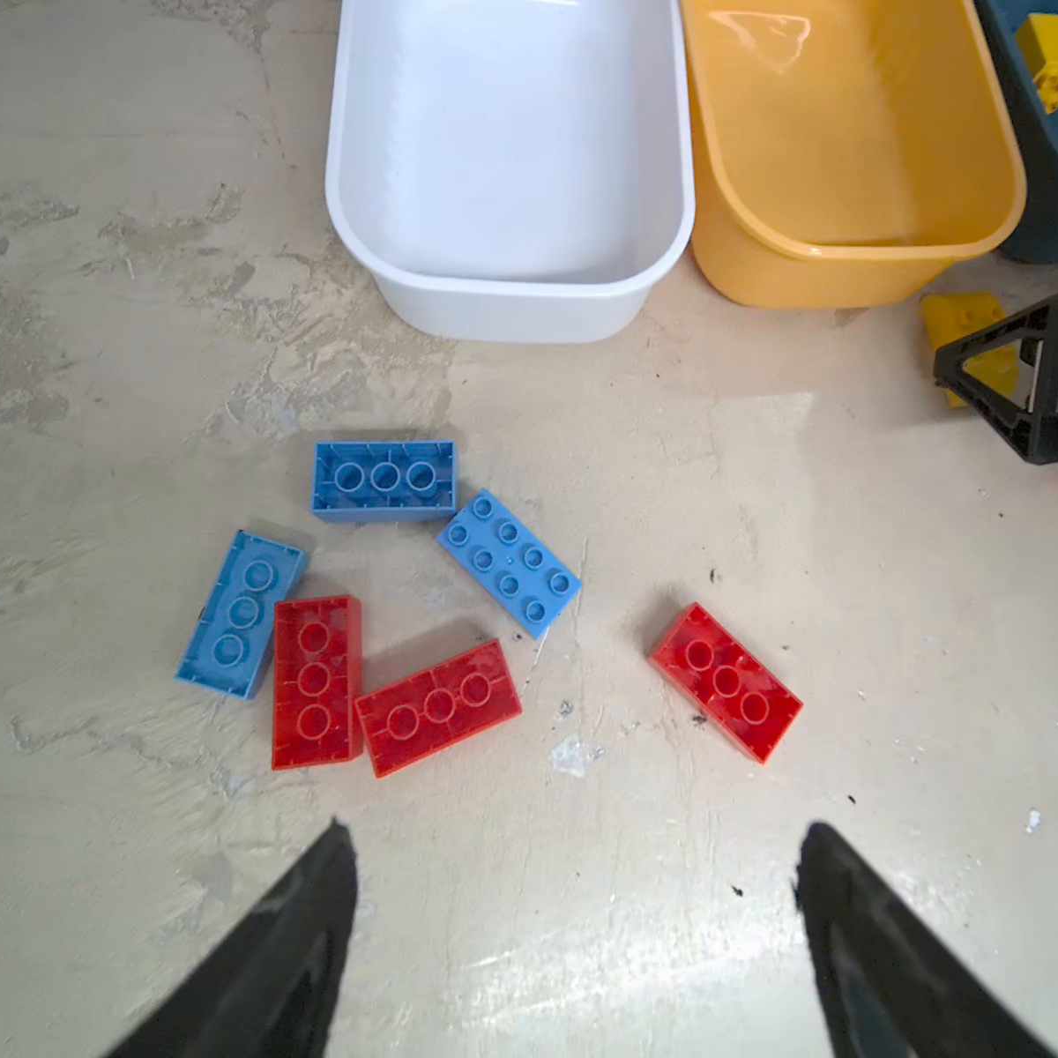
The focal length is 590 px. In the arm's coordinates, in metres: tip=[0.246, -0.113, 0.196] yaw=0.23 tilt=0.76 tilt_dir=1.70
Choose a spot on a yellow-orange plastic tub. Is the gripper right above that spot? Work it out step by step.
Yellow-orange plastic tub: pixel (853, 141)
Where the gripper would land: (533, 752)
Gap right in the picture ≈ 0.192 m
Gap up in the picture ≈ 0.330 m
Picture right, in the arm's axes = (cos(yaw), sin(yaw)) = (cos(0.23), sin(0.23)) = (0.974, 0.228)
Picture up, in the arm's axes = (-sin(yaw), cos(yaw)) = (-0.228, 0.974)
Move = gap right × picture right + gap up × picture up = 0.192 × (0.974, 0.228) + 0.330 × (-0.228, 0.974) = (0.112, 0.365) m
Goal = tip + move = (0.246, -0.113) + (0.112, 0.365) = (0.358, 0.252) m
Distance to move = √(0.112² + 0.365²) = 0.382 m
Lined up (within 0.02 m)? 0.382 ≥ 0.02, so no
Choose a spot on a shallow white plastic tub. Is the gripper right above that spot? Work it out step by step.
Shallow white plastic tub: pixel (507, 130)
Where the gripper would land: (533, 752)
Gap right in the picture ≈ -0.021 m
Gap up in the picture ≈ 0.319 m
Picture right, in the arm's axes = (cos(yaw), sin(yaw)) = (cos(0.23), sin(0.23)) = (0.974, 0.228)
Picture up, in the arm's axes = (-sin(yaw), cos(yaw)) = (-0.228, 0.974)
Move = gap right × picture right + gap up × picture up = -0.021 × (0.974, 0.228) + 0.319 × (-0.228, 0.974) = (-0.093, 0.306) m
Goal = tip + move = (0.246, -0.113) + (-0.093, 0.306) = (0.153, 0.193) m
Distance to move = √((-0.093)² + 0.306²) = 0.320 m
Lined up (within 0.02 m)? 0.320 ≥ 0.02, so no
